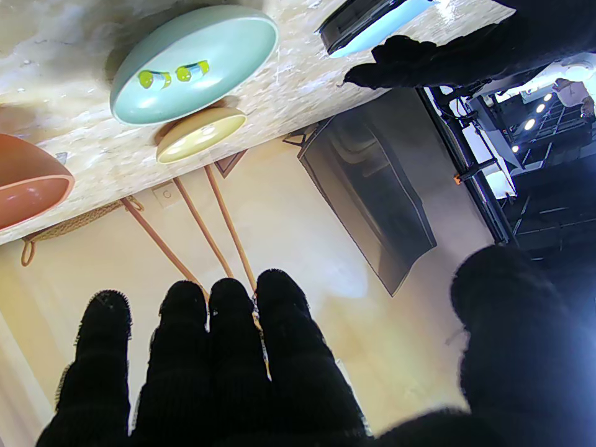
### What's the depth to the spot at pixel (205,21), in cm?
13.7 centimeters

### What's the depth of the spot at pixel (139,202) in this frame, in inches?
21.7 inches

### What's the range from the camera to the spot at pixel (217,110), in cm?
30.4 centimeters

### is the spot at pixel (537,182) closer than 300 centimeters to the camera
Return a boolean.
false

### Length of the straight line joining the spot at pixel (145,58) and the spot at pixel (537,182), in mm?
4742 millimeters

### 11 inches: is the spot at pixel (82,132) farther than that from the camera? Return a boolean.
false

